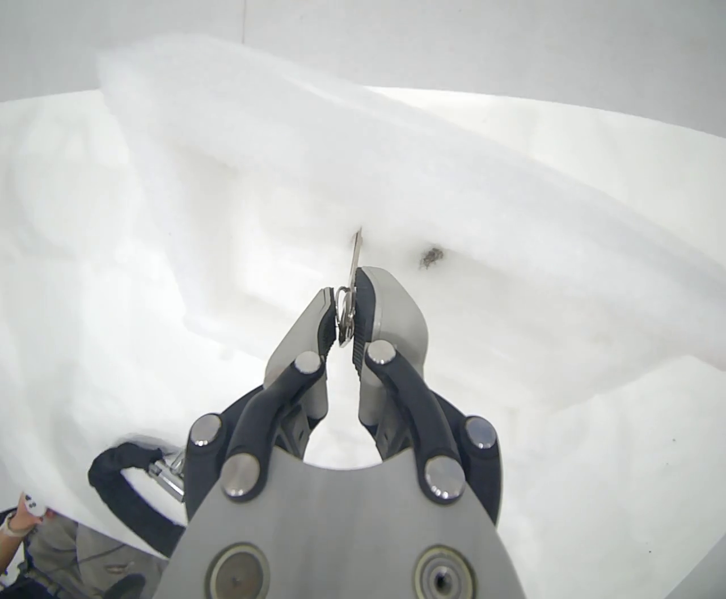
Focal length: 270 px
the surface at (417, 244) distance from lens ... 0.177 m.
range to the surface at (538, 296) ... 0.171 m.
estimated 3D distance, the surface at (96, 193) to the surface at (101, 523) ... 0.497 m.
